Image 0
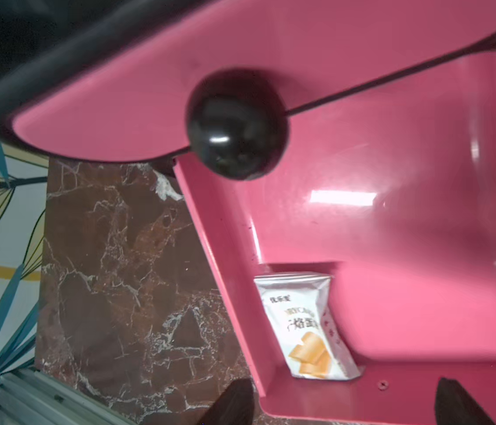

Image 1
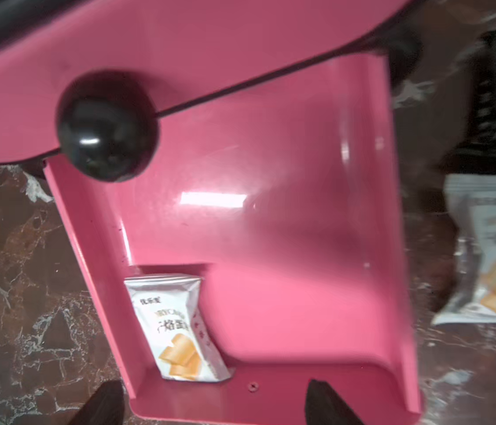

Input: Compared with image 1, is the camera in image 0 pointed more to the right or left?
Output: left
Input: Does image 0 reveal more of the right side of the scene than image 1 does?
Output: no
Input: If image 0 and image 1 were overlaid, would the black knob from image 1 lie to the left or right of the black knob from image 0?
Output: left
